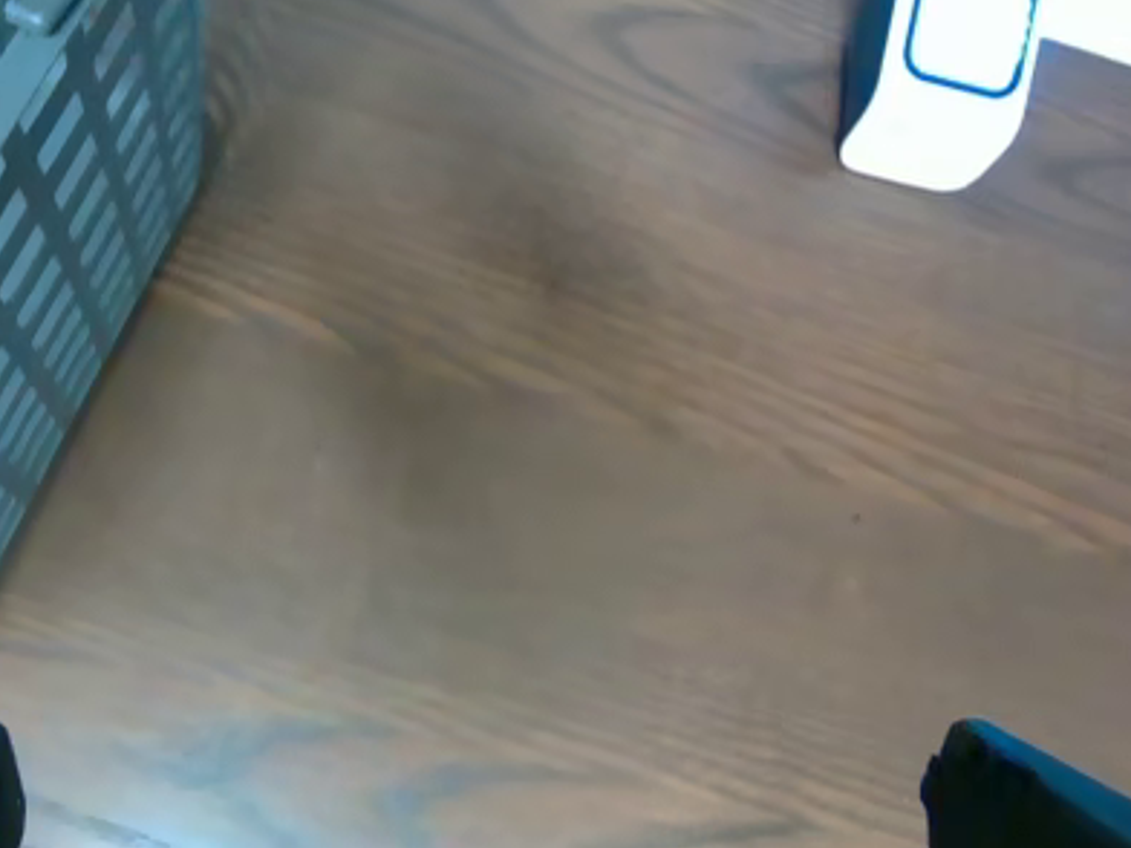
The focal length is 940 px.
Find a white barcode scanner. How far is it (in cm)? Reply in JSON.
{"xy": [950, 38], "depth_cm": 52.8}
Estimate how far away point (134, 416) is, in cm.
48.5
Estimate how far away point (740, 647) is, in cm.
49.6
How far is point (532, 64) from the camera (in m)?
0.573
